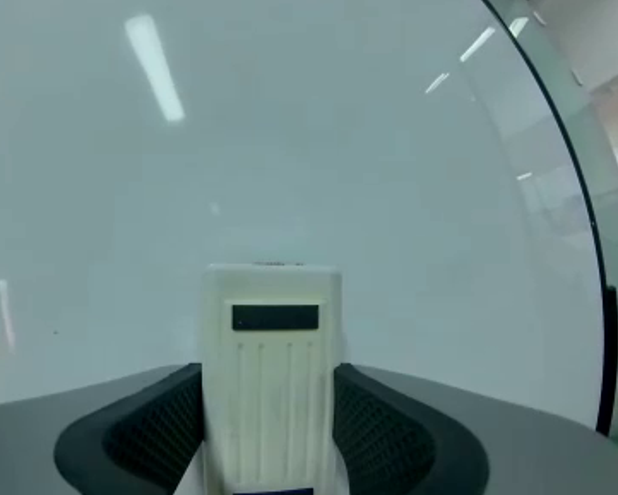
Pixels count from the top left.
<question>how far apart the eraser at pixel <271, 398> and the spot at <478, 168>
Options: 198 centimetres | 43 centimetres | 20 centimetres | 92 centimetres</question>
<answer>20 centimetres</answer>
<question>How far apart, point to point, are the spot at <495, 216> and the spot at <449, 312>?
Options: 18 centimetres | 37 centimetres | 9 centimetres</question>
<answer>9 centimetres</answer>
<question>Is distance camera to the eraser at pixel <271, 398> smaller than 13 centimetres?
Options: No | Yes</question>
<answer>Yes</answer>
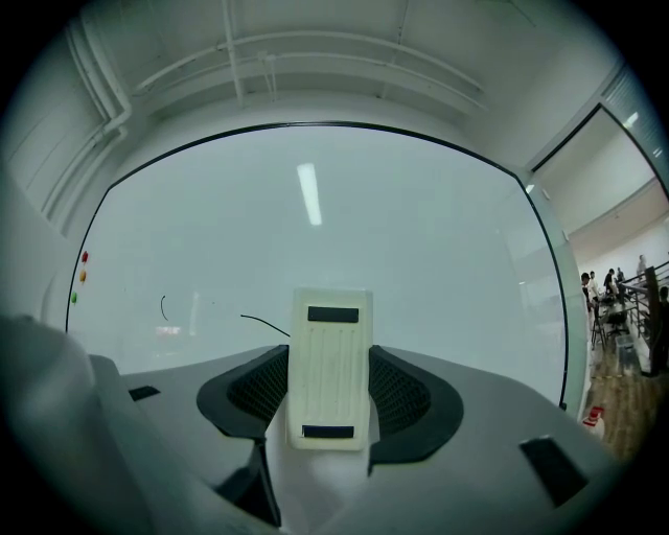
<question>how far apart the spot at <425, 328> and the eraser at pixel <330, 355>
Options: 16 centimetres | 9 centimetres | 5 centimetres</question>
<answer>9 centimetres</answer>
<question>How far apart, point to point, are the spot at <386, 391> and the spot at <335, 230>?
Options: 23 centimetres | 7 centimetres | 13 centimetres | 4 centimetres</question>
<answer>13 centimetres</answer>
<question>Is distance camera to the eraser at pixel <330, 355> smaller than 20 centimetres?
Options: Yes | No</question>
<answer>Yes</answer>
